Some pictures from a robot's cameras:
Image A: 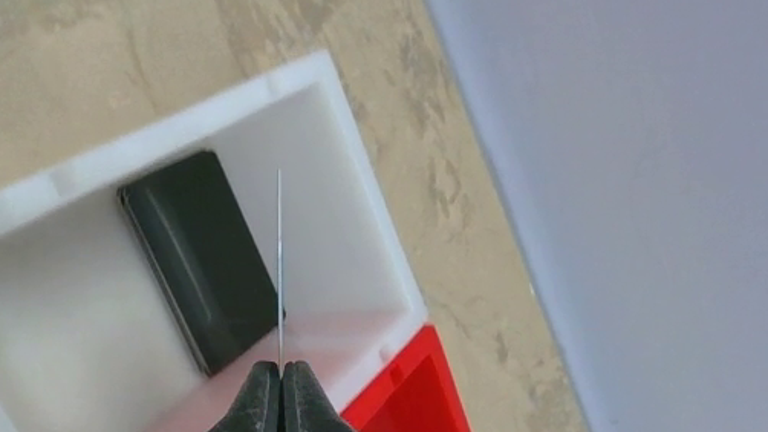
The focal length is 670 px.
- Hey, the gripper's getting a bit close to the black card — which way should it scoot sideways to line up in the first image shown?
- Left.
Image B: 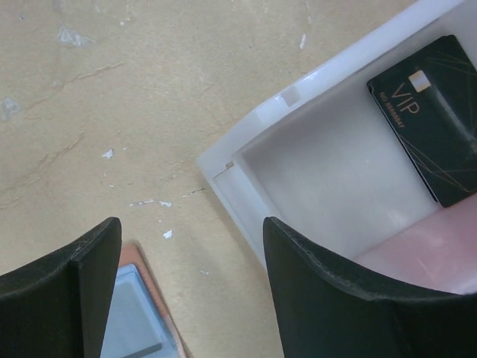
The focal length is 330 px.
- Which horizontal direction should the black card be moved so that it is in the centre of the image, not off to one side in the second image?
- Left.
